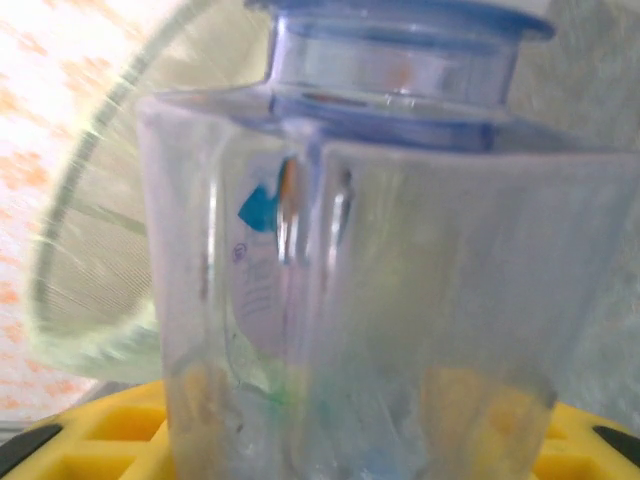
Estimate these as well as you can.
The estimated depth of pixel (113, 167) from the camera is 339 mm.
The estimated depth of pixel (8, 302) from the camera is 572 mm.
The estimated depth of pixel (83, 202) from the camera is 325 mm.
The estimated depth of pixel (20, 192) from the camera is 468 mm.
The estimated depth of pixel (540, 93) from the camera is 402 mm.
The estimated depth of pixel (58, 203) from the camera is 312 mm.
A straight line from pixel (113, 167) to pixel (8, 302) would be 398 mm long.
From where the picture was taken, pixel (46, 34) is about 374 mm away.
